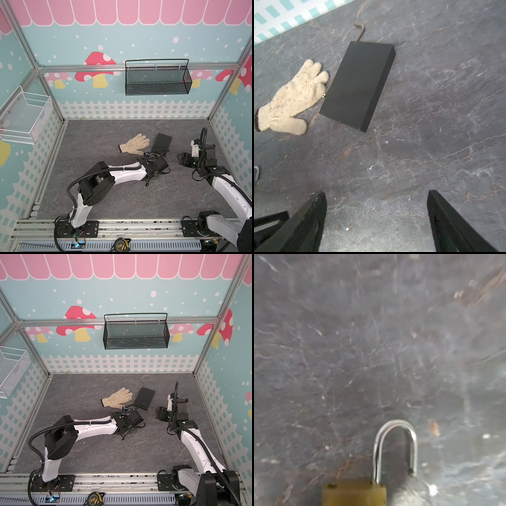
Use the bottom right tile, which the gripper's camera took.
<question>In three-dimensional space, how far apart are the point at <432, 255> and the point at <306, 296>?</question>
<answer>About 5.5 centimeters apart.</answer>
<question>how far away is the point at <306, 296> from the camera in this shot</question>
<answer>10.4 centimeters, roughly.</answer>
<question>Estimate the distance between the camera and the point at <353, 284>.</question>
<answer>It's roughly 10.8 centimeters from the lens.</answer>
<question>what depth is the point at <434, 462> at</question>
<answer>About 12.1 centimeters from the camera.</answer>
<question>Would you say the point at <282, 505> sits under 20 centimeters away from the camera?</question>
<answer>yes</answer>
<question>What's the camera's distance to the point at <319, 445>?</question>
<answer>It's about 10.9 centimeters away.</answer>
